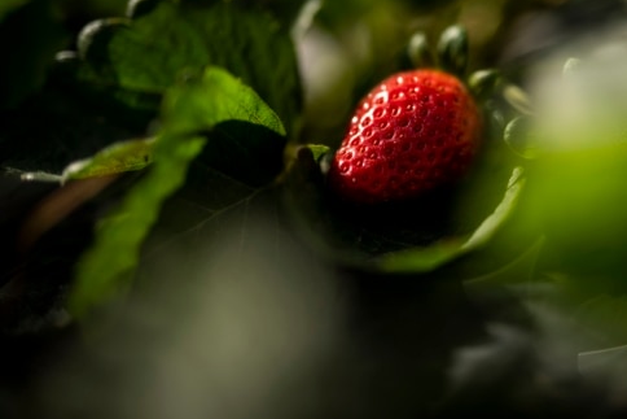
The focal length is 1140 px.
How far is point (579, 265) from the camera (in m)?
0.207
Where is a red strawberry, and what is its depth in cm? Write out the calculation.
Position in the image: (407, 138)
Edge pixels: (334, 190), (469, 94)
Size in pixels = √((469 − 334)² + (190 − 94)²) = 166 px
Physical size ≈ 3.3 cm
Depth = focal length × physical size ÷ size in pixels = 1140 × 3.3 ÷ 166 = 22.7 cm
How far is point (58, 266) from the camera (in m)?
0.219
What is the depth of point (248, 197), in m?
0.223
